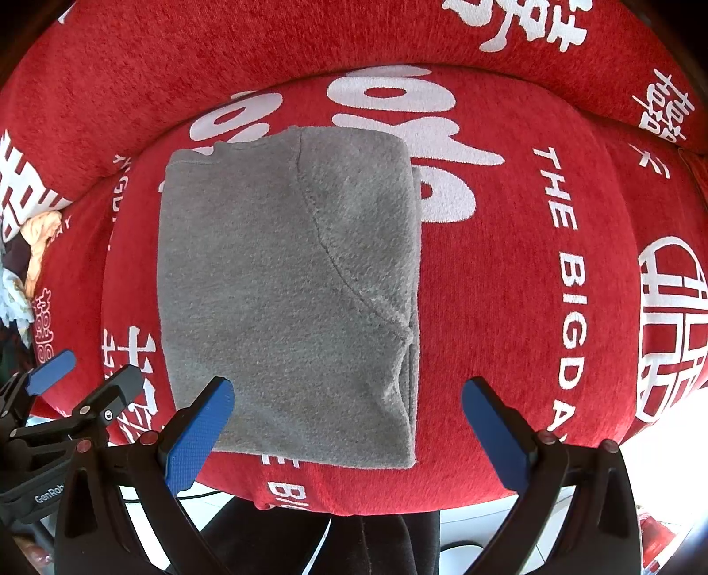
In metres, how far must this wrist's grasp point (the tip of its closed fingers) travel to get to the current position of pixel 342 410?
0.068

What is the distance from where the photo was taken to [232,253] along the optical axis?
7.64 inches

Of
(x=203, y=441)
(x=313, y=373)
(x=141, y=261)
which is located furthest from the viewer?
(x=141, y=261)

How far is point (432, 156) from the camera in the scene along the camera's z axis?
8.76 inches

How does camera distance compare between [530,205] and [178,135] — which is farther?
[178,135]

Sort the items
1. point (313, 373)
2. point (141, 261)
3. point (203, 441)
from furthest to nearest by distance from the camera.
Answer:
point (141, 261) > point (313, 373) > point (203, 441)

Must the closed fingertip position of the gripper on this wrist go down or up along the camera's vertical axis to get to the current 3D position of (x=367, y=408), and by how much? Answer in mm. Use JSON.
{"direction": "down", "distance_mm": 40}

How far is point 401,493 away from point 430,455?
0.059 m

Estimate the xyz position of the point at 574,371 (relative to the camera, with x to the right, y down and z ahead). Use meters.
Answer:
(0.211, 0.069, 0.187)

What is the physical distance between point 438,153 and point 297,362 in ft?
0.724

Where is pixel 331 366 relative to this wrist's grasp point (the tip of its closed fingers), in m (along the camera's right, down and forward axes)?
(-0.015, 0.010, 0.054)

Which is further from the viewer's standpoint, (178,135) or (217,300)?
(178,135)

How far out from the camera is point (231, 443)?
0.658ft

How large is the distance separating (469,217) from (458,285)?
0.061 m

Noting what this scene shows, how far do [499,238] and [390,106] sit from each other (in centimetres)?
17.8

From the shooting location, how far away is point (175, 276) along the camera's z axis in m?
0.201

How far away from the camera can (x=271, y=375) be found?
0.187 meters

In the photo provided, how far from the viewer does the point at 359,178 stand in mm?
185

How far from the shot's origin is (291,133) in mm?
203

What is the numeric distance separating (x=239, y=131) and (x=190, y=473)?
13.08 inches

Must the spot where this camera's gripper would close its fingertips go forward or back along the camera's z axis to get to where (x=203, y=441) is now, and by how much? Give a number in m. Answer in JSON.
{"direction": "back", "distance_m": 0.049}

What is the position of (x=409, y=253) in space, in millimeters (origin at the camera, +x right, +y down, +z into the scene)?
(40, -31, 182)

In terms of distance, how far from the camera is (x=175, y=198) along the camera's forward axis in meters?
0.211

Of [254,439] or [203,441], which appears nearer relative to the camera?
[203,441]

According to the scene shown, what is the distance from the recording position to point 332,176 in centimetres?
18.6

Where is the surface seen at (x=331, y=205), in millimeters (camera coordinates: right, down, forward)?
(-14, -66, 184)

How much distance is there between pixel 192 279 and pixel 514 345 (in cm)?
27.4
